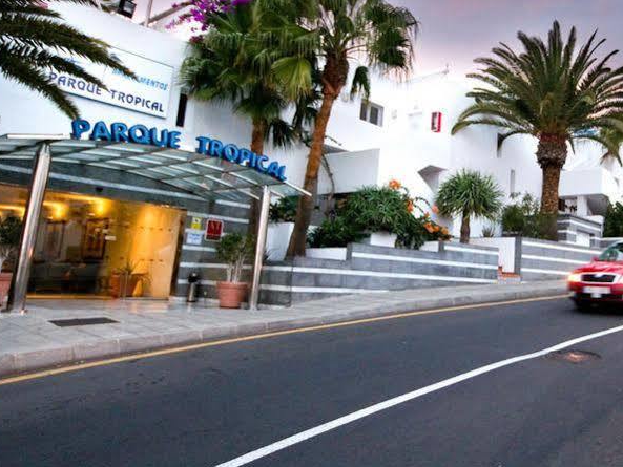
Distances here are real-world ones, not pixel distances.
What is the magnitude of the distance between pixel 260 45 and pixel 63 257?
8.85 meters

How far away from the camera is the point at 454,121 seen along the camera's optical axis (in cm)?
2467

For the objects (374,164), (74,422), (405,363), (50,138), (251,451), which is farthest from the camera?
(374,164)

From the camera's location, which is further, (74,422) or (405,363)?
(405,363)

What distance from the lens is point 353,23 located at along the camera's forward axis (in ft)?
49.1

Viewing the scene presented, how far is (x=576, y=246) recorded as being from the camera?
21689 mm

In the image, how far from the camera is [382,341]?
29.4ft

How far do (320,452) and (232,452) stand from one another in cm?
71

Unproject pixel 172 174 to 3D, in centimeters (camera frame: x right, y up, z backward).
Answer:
(-349, 152, -1501)

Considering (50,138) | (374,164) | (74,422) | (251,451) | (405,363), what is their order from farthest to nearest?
(374,164)
(50,138)
(405,363)
(74,422)
(251,451)

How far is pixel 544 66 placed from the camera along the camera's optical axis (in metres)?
21.3

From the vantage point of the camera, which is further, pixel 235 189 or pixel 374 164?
pixel 374 164

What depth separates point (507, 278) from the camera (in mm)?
19448

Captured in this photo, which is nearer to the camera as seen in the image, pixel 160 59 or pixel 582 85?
pixel 160 59

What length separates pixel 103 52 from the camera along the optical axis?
11.9 m

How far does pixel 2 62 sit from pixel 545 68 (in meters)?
18.4

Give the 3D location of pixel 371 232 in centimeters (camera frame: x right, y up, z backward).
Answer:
(182, 4, -1643)

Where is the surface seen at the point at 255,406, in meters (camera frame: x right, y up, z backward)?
(-0.54, -1.77, -5.84)

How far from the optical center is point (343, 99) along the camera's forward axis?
21563 millimetres

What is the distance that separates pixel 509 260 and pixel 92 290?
47.3 ft

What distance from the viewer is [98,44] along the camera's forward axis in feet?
39.8

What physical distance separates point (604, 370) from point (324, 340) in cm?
435

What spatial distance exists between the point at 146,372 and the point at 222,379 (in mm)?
1091
